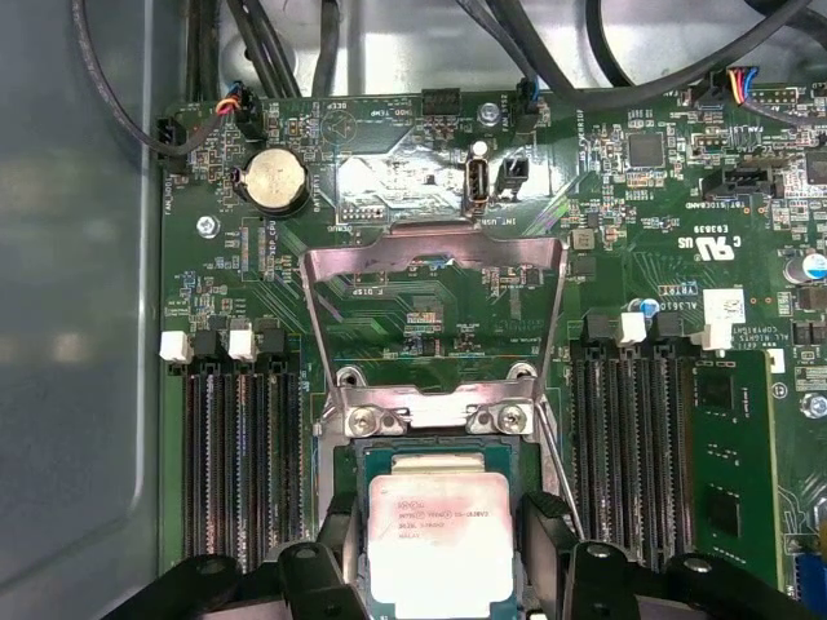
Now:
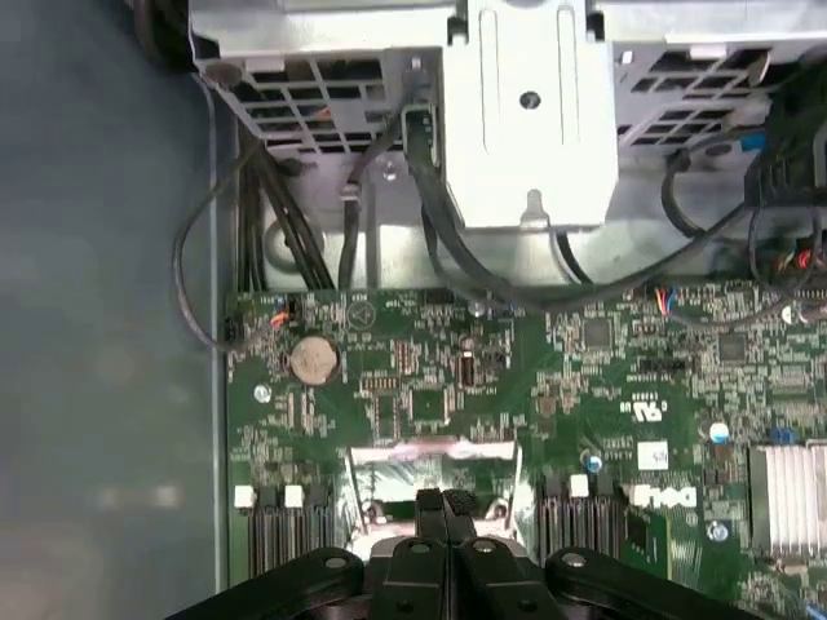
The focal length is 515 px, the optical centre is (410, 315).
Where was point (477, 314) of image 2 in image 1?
[489, 125]
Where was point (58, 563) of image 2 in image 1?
out of view
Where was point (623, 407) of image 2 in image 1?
[683, 243]
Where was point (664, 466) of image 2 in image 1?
[740, 320]
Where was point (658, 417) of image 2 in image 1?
[729, 256]
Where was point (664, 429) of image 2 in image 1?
[739, 271]
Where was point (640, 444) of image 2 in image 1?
[706, 292]
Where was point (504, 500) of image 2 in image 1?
[530, 362]
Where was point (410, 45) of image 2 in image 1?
out of view
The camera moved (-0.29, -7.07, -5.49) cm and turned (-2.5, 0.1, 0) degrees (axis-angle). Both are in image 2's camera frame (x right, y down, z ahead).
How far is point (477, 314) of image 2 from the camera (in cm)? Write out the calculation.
Match in image 1: (489, 125)
Lens distortion: small
Corrected for the turn = (489, 125) rotated by (2.5, -0.1, 0) degrees = (489, 99)
Shift in y = 99 - 314 = -215 px
Pixels from centre = 99 - 315 = -216 px
Depth = (focal length * move down - pixels from centre * move ahead) / shift = (515 * (-7.07) - (-216) * (-5.49)) / (-215) = (-3641.05 - 1185.84) / (-215) = -4826.89 / (-215) = 22.5 cm
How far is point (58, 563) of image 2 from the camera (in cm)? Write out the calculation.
Match in image 1: out of view, so can't triangulate
Estimated depth: about 12.4 cm
